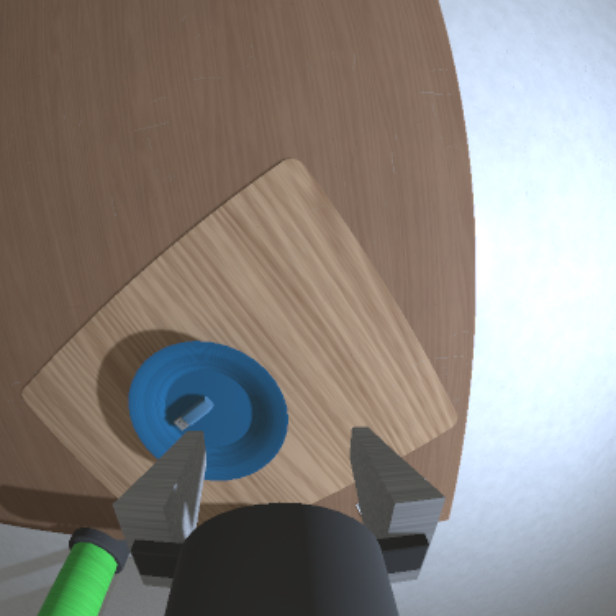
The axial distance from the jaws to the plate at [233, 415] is 0.173 meters.
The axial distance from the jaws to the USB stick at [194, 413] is 0.165 meters.
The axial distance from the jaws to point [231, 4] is 0.164 meters.
